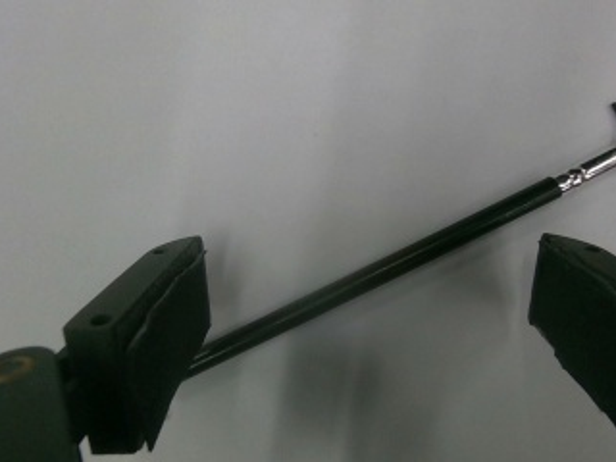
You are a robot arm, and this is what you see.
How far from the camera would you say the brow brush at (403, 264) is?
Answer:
I'd estimate 4.0 inches.
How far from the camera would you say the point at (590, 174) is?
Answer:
I'd estimate 4.0 inches.
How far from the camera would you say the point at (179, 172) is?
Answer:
I'd estimate 4.2 inches.
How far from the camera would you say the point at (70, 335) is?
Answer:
I'd estimate 2.3 inches.
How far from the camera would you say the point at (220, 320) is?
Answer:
I'd estimate 4.2 inches.
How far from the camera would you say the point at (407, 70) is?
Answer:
I'd estimate 4.1 inches.
